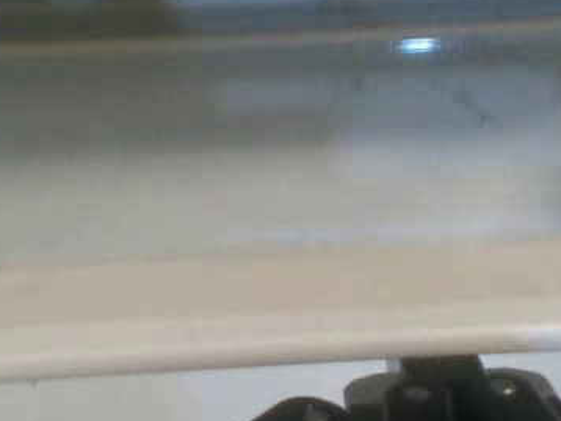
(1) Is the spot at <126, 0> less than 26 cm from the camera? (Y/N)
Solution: N
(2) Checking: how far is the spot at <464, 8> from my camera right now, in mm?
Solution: 407
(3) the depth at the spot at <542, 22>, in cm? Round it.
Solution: 41
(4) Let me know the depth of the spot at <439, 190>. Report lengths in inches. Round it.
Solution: 16
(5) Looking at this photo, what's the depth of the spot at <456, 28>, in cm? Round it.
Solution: 41
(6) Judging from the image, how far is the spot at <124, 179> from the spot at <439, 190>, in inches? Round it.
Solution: 5
